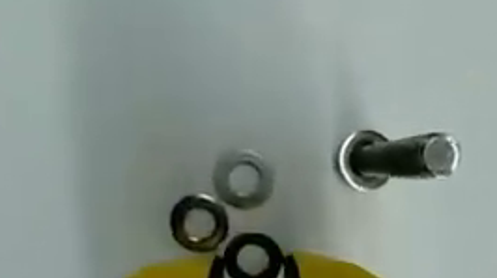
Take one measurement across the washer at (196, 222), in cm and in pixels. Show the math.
Real size ≈ 1.8 cm
Opposite edges: (170, 222), (227, 222)
Apparent size = 227 - 170 = 57 px
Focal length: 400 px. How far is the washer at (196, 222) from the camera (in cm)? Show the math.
Depth = focal length * real size / apparent size = 400 * 1.8 / 57 = 12.6 cm
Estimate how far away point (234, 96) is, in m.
0.131
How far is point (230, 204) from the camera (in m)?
0.123
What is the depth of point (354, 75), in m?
0.131
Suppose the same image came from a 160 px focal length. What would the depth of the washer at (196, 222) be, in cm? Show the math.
Depth = focal length * real size / apparent size = 160 * 1.8 / 57 = 5.1 cm
